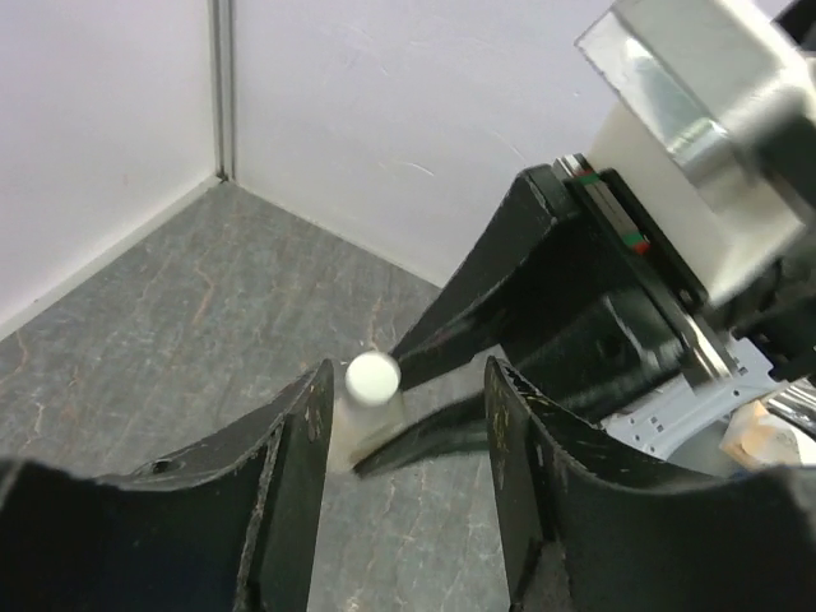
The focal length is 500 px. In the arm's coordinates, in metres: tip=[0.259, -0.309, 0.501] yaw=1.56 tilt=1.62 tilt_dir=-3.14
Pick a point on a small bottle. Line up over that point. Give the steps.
Small bottle: at (370, 408)
Spot straight below the gripper: (392, 415)
Offset right in the image: about -0.010 m
Offset up in the image: about -0.006 m
Image right, in the arm's axes = (cos(yaw), sin(yaw)) = (cos(1.56), sin(1.56)) = (0.011, 1.000)
Image up, in the arm's axes = (-sin(yaw), cos(yaw)) = (-1.000, 0.011)
Move = offset right * image right + offset up * image up = -0.010 * (0.011, 1.000) + (-0.006) * (-1.000, 0.011) = (0.006, -0.010) m
New position = tip + move = (0.259, -0.309) + (0.006, -0.010) = (0.265, -0.319) m
Distance to move = sqrt(0.006^2 + (-0.010)^2) = 0.012 m
Already lined up (within 0.02 m)? 0.012 < 0.02, so yes
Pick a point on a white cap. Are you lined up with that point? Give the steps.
White cap: at (372, 375)
Spot straight below the gripper: (392, 415)
Offset right in the image: about -0.011 m
Offset up in the image: about -0.002 m
Image right, in the arm's axes = (cos(yaw), sin(yaw)) = (cos(1.56), sin(1.56)) = (0.011, 1.000)
Image up, in the arm's axes = (-sin(yaw), cos(yaw)) = (-1.000, 0.011)
Move = offset right * image right + offset up * image up = -0.011 * (0.011, 1.000) + (-0.002) * (-1.000, 0.011) = (0.002, -0.011) m
New position = tip + move = (0.259, -0.309) + (0.002, -0.011) = (0.261, -0.320) m
Distance to move = sqrt(0.002^2 + (-0.011)^2) = 0.011 m
Lined up (within 0.02 m)? 0.011 < 0.02, so yes
